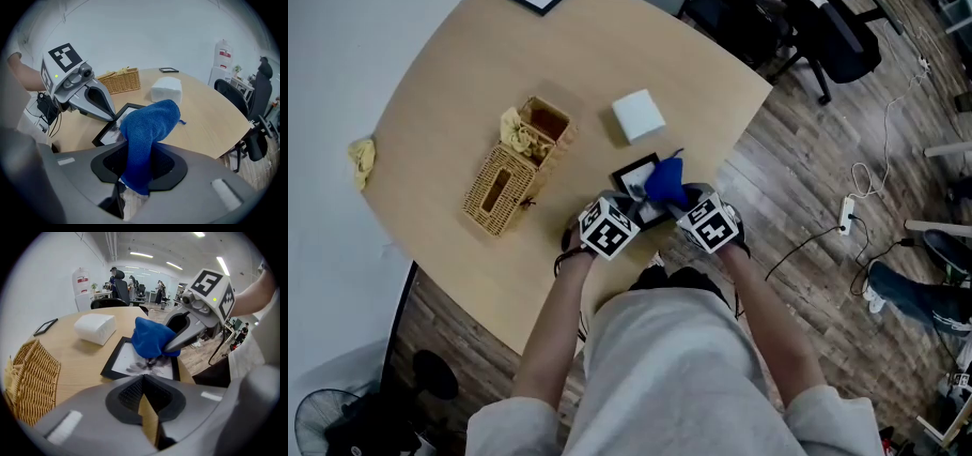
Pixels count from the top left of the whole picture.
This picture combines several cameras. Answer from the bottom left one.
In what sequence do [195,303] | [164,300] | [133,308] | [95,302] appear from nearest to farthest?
[195,303]
[133,308]
[95,302]
[164,300]

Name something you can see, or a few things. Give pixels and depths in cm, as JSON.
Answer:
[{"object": "blue cloth", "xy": [151, 337], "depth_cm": 12.2}]

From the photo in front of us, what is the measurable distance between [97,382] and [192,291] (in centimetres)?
26.0

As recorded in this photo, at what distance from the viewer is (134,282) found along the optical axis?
287.8 centimetres

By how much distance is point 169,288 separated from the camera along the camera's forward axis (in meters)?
3.48

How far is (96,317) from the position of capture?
0.16 metres

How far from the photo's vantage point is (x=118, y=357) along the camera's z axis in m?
0.14

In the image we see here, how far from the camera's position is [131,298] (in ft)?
11.42

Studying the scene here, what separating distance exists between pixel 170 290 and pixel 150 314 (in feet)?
10.46

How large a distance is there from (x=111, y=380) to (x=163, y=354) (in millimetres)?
126

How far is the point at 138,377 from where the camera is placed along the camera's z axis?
0.10 meters

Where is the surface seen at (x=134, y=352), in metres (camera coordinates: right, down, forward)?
(-0.013, 0.021, 0.153)

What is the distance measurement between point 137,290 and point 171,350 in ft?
14.58

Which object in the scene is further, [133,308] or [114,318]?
[133,308]

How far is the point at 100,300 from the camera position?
0.52 m

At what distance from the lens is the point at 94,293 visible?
4.584ft

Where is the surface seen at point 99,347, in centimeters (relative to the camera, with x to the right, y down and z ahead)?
(-11.3, 0.9, 16.3)

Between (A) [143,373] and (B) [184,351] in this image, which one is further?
(B) [184,351]
